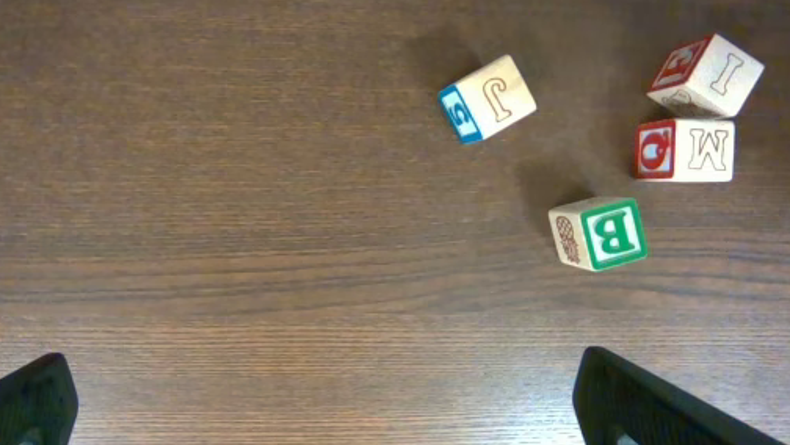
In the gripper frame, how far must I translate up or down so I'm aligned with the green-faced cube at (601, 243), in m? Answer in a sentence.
For the arm to point straight at the green-faced cube at (601, 243), its up/down shift in the end effector's frame is 0.054 m down.
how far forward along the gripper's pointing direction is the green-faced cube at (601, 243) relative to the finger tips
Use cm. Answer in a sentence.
Only counting the approach direction, the green-faced cube at (601, 243) is forward of the fingertip plane by 13.9 cm.
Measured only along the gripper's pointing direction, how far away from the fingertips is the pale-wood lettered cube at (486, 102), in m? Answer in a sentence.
Along the tool axis, the pale-wood lettered cube at (486, 102) sits beyond the tool tip by 0.164 m.
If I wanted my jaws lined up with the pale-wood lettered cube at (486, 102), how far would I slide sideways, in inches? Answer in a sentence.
The arm's lateral step to align the jaws with the pale-wood lettered cube at (486, 102) is 2.9 in right.
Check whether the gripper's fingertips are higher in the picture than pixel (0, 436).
Yes.
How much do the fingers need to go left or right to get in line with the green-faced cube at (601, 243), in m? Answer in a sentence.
The left/right displacement of the green-faced cube at (601, 243) relative to the tool tip is 0.131 m right.
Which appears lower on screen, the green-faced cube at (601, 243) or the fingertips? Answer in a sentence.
In the image, the fingertips appear lower than the green-faced cube at (601, 243).
